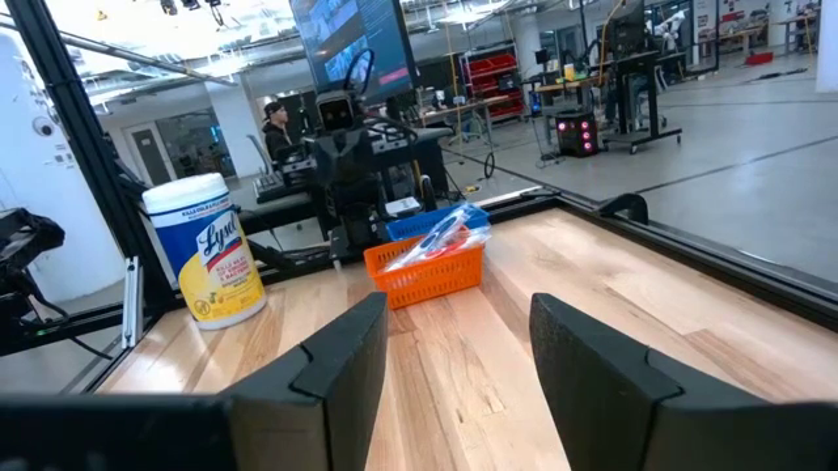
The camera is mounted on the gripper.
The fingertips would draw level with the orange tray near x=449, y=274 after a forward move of 38.2 cm.
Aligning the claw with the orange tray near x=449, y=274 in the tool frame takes 2.6 cm right and 17.2 cm down.
